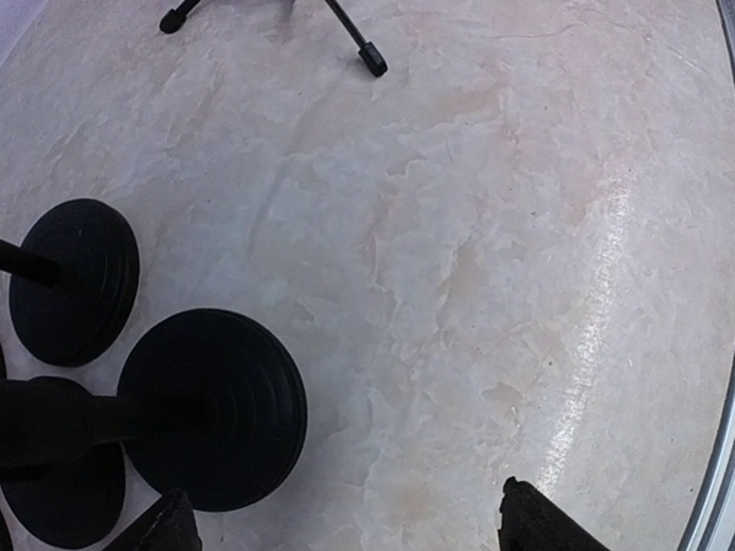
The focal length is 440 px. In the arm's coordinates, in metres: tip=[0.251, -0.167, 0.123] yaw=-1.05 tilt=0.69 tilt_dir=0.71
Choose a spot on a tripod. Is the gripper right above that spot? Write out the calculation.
Tripod: pixel (173, 19)
Going straight down, the gripper lands at: (383, 448)
Gap right in the image ~ -0.148 m
Gap up in the image ~ 0.310 m
Image right, in the arm's axes = (cos(yaw), sin(yaw)) = (cos(-1.05), sin(-1.05)) = (0.498, -0.867)
Image up, in the arm's axes = (-sin(yaw), cos(yaw)) = (0.867, 0.498)
Move = gap right * image right + gap up * image up = -0.148 * (0.498, -0.867) + 0.310 * (0.867, 0.498) = (0.195, 0.283) m
Goal = tip + move = (0.251, -0.167) + (0.195, 0.283) = (0.446, 0.116) m
Length of the move = sqrt(0.195**2 + 0.283**2) = 0.344 m
Lined up (within 0.02 m)? 0.344 >= 0.02, so no
